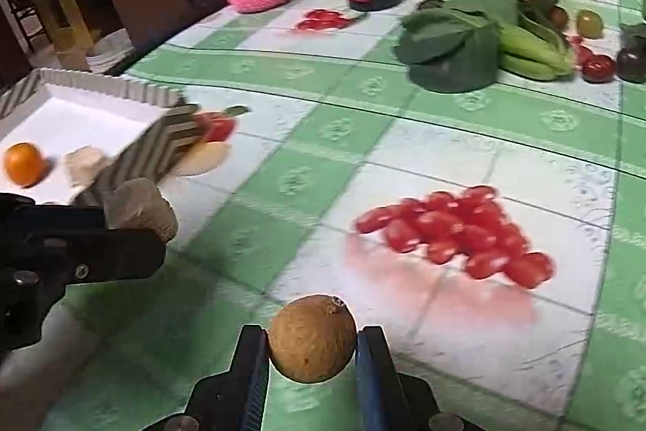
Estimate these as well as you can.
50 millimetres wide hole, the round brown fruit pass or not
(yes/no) Yes
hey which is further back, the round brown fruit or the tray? The tray
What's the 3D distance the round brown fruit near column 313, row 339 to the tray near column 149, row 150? 198 millimetres
